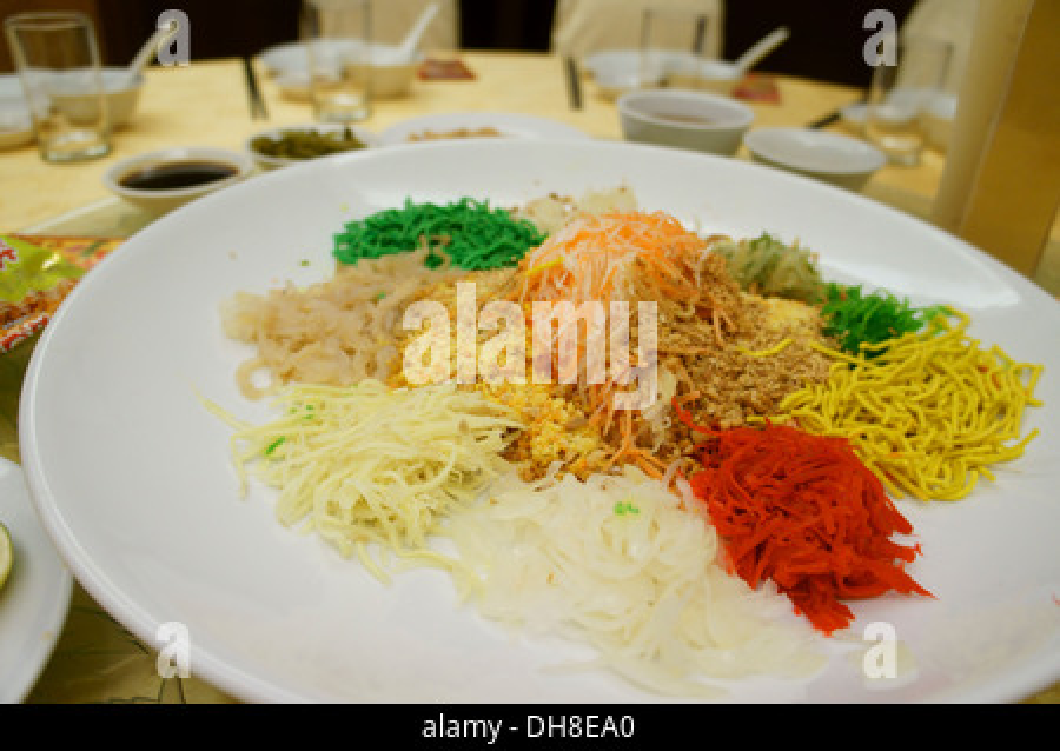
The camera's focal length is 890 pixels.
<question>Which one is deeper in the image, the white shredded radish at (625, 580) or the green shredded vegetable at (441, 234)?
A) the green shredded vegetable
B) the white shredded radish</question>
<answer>A)</answer>
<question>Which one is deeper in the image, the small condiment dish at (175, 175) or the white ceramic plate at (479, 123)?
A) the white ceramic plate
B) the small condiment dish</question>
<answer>A)</answer>
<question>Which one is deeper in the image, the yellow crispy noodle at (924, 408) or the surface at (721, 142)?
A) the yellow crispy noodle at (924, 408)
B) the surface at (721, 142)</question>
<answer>B)</answer>
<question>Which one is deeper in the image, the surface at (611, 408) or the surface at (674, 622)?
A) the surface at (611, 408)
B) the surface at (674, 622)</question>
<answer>A)</answer>
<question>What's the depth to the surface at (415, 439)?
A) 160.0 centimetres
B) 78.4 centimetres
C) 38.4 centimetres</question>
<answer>C)</answer>
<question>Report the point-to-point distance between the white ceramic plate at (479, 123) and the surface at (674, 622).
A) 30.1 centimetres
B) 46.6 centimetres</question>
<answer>B)</answer>
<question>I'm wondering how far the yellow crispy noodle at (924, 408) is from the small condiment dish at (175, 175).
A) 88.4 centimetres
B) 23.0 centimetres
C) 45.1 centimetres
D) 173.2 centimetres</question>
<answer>C)</answer>
